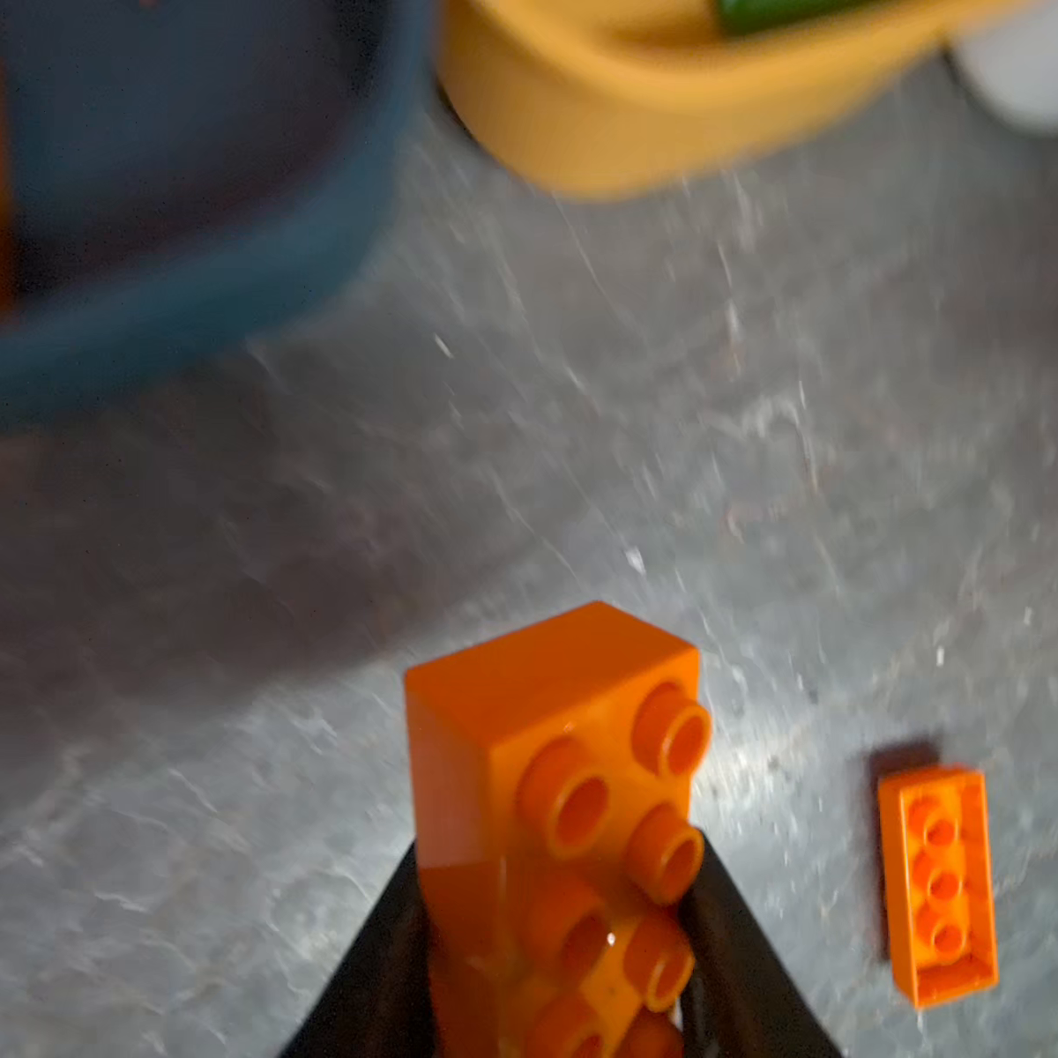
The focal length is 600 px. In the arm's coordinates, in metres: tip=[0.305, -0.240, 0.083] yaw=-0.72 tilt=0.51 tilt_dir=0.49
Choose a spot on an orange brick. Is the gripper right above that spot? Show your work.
Orange brick: at (935, 843)
Going straight down, the gripper lands at: (497, 718)
Gap right in the picture ≈ 0.139 m
Gap up in the picture ≈ -0.043 m
Picture right, in the arm's axes = (cos(yaw), sin(yaw)) = (cos(-0.72), sin(-0.72)) = (0.752, -0.659)
Picture up, in the arm's axes = (-sin(yaw), cos(yaw)) = (0.659, 0.752)
Move = gap right × picture right + gap up × picture up = 0.139 × (0.752, -0.659) + (-0.043) × (0.659, 0.752) = (0.076, -0.124) m
Target = tip + move = (0.305, -0.240) + (0.076, -0.124) = (0.381, -0.364) m
Distance to move = √(0.076² + (-0.124)²) = 0.145 m
Lined up (within 0.02 m)? 0.145 ≥ 0.02, so no
